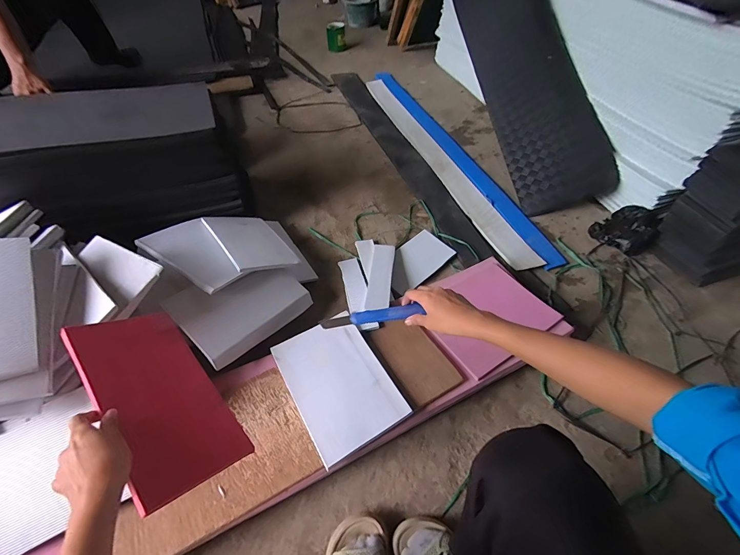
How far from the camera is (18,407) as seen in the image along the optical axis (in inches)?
20.09

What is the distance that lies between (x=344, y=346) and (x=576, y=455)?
486 millimetres

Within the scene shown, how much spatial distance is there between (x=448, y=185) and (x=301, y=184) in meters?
0.537

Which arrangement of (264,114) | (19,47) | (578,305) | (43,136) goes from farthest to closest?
1. (264,114)
2. (19,47)
3. (578,305)
4. (43,136)

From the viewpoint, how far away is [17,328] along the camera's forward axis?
53.7 cm

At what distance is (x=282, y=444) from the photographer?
0.622 m

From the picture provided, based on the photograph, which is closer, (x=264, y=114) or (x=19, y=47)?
(x=19, y=47)

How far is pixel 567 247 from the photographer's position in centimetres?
103.2

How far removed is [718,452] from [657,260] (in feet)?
3.096

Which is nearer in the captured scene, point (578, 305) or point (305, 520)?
point (305, 520)

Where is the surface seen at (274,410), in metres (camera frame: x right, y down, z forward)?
(-0.184, 0.257, 0.664)

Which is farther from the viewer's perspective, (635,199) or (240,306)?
(635,199)

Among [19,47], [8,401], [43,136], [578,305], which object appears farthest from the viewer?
[19,47]

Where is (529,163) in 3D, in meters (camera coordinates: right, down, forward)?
(0.525, -0.378, 1.134)

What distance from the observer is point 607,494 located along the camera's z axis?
30.1 cm

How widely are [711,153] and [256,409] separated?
1.225 m

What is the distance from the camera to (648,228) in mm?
1013

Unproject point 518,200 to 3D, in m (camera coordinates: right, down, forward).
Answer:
(0.492, -0.256, 1.140)

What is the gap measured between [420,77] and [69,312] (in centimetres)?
183.9

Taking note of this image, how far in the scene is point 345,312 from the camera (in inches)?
31.92

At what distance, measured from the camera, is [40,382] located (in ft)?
1.719

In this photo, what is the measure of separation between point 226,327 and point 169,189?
408 mm

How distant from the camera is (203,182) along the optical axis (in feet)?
2.884
